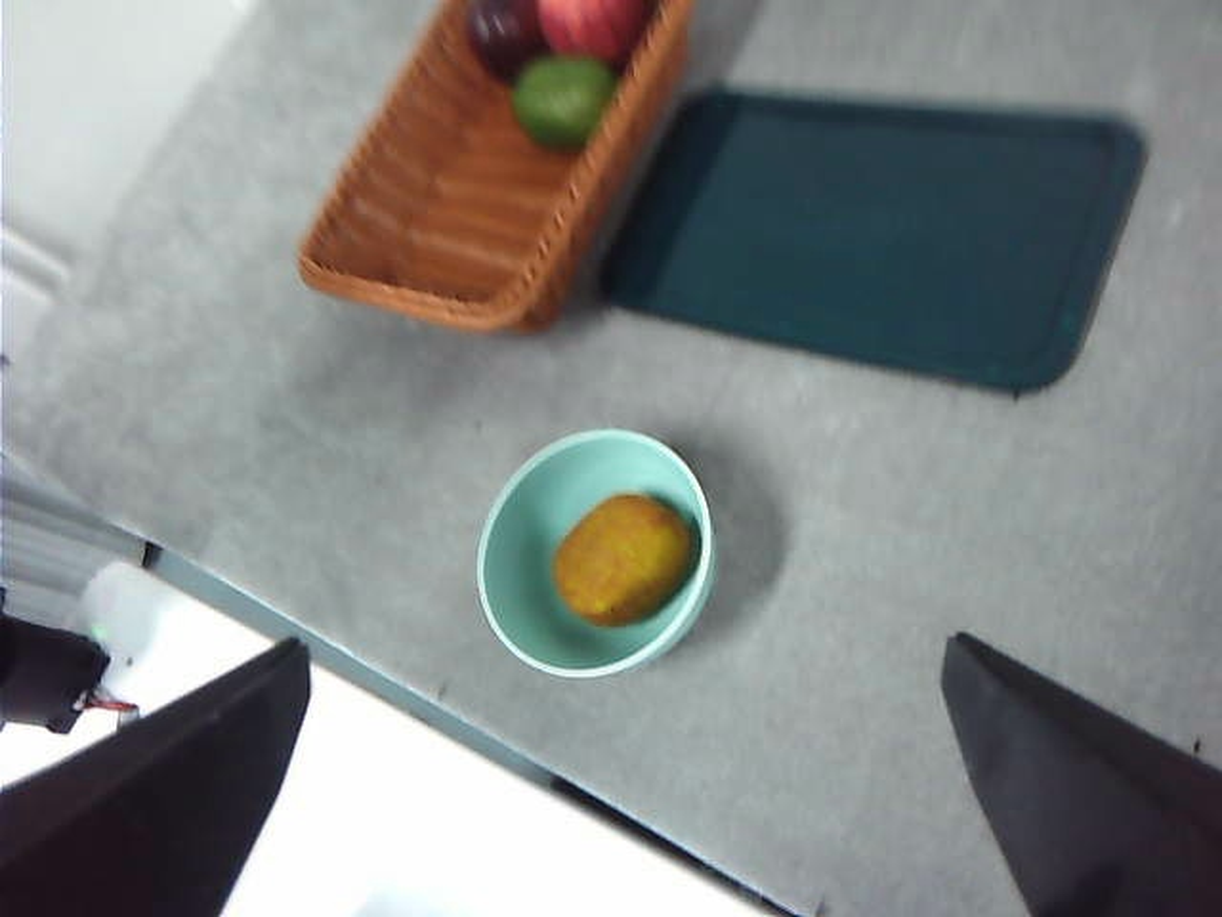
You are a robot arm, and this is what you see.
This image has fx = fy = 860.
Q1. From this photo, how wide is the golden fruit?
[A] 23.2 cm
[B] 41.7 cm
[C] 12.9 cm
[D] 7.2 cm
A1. [D] 7.2 cm

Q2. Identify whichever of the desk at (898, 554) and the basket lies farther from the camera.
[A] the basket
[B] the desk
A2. [A] the basket

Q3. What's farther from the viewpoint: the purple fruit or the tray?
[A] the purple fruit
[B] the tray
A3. [A] the purple fruit

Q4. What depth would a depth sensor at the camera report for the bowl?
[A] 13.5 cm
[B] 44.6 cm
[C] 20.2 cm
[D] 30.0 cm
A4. [B] 44.6 cm

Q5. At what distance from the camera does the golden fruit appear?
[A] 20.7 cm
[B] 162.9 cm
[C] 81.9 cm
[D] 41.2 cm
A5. [D] 41.2 cm

